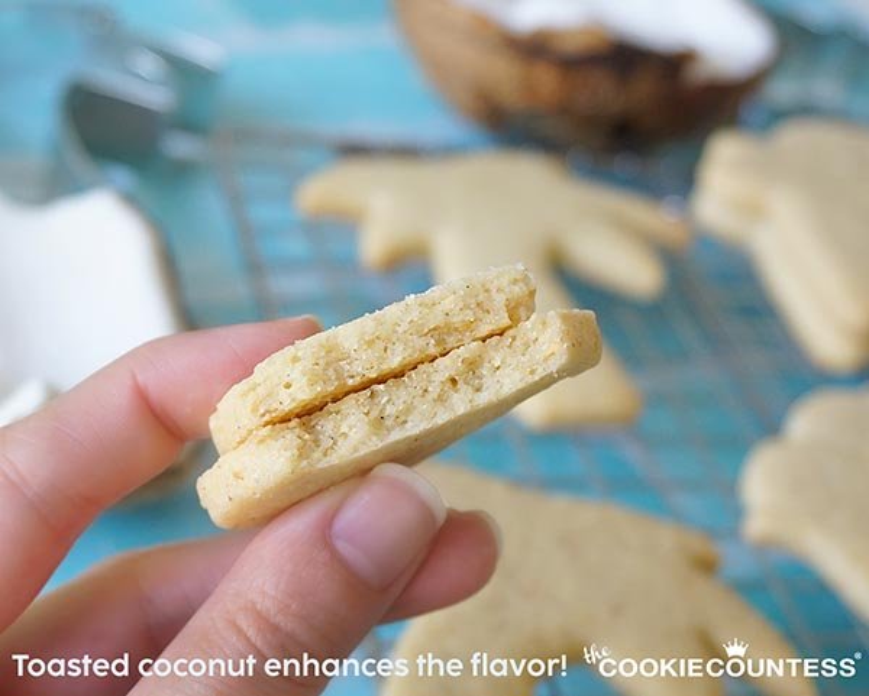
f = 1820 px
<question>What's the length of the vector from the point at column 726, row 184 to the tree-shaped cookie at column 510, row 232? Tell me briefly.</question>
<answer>0.055 metres</answer>
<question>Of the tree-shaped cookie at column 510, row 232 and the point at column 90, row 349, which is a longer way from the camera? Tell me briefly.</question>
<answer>It would be the tree-shaped cookie at column 510, row 232.</answer>
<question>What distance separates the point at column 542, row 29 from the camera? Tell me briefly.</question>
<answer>Close to 0.366 metres.</answer>
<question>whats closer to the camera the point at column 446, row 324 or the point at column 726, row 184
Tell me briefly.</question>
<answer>That would be the point at column 446, row 324.</answer>
